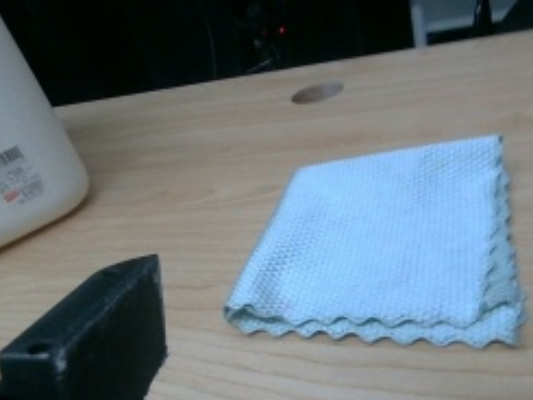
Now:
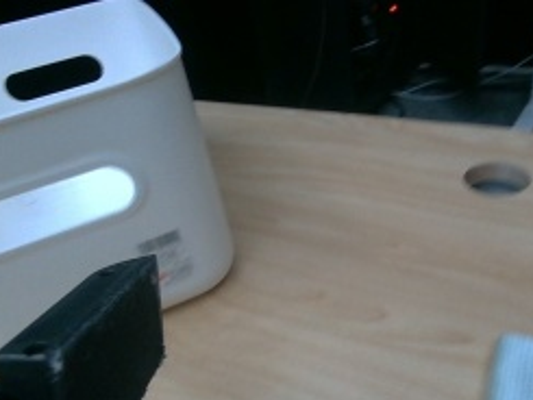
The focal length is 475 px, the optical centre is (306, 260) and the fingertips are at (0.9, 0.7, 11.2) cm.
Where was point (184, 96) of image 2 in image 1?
out of view
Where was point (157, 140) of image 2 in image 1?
out of view
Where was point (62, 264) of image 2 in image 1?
out of view
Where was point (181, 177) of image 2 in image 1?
[8, 95]
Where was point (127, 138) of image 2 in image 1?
out of view
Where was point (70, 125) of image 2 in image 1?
out of view
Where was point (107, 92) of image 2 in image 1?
out of view
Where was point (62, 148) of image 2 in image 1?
out of view
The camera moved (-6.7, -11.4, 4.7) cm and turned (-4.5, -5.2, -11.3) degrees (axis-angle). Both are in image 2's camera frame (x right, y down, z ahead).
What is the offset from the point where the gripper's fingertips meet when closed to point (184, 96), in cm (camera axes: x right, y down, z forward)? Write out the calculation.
Match in image 1: out of view, so can't triangulate
Depth by eye ≈ 24.1 cm
Right of the camera = (x - centre x) × depth / focal length = (184 - 306) × 24.1 / 475 = -6.2 cm
Down from the camera = (y - centre y) × depth / focal length = (96 - 260) × 24.1 / 475 = -8.3 cm
Offset = (right, down, depth) - fingertips = (-6.2, -8.3, 24.1) - (0.9, 0.7, 11.2) = (-7.1, -9.0, 12.9) cm
Would the fingertips close on that exact spot? no
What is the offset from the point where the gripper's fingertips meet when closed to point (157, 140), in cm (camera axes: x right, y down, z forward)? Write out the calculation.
Match in image 1: out of view, so can't triangulate
Depth by eye ≈ 23.6 cm
Right of the camera = (x - centre x) × depth / focal length = (157 - 306) × 23.6 / 475 = -7.4 cm
Down from the camera = (y - centre y) × depth / focal length = (140 - 260) × 23.6 / 475 = -6.0 cm
Offset = (right, down, depth) - fingertips = (-7.4, -6.0, 23.6) - (0.9, 0.7, 11.2) = (-8.3, -6.7, 12.4) cm
Would the fingertips close on that exact spot? no
